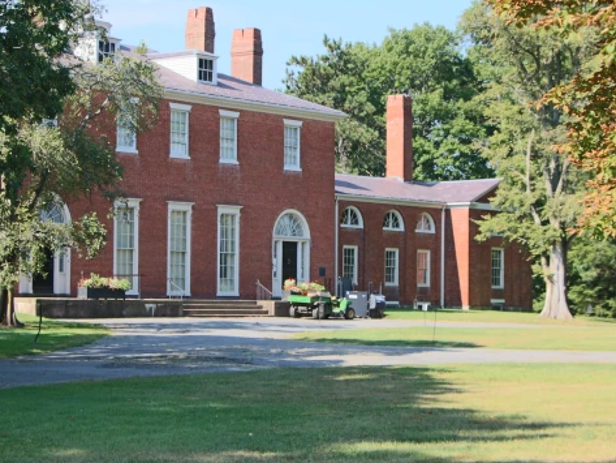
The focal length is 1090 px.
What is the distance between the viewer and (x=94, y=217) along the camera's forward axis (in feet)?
97.8

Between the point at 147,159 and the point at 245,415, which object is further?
the point at 147,159

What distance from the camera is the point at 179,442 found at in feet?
31.4

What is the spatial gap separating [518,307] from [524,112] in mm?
14425

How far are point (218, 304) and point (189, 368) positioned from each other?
21625 mm

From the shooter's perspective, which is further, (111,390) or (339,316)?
(339,316)

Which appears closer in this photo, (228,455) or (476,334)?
(228,455)

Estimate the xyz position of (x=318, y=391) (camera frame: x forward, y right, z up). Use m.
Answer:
(14.26, 0.14, -2.09)

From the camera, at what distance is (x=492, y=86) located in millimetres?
45095

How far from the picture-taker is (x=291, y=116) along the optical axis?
44.2m

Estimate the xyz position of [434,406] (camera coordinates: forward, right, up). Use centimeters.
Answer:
(1273, 147, -203)

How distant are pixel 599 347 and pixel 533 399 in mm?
13007

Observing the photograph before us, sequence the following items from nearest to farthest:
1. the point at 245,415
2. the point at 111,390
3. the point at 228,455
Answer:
the point at 228,455 → the point at 245,415 → the point at 111,390

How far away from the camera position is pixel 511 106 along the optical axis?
45267 mm

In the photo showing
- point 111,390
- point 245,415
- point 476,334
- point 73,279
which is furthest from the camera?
point 73,279

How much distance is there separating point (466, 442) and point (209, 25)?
36.8m

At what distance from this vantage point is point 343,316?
38670mm

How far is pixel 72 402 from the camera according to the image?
12692 mm

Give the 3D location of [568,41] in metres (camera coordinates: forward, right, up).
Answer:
(40.87, 9.82, 7.17)

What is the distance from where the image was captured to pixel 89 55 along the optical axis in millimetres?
29699

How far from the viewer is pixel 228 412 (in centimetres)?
1181

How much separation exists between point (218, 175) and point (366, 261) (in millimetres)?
10218

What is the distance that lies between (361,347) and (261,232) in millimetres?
19679
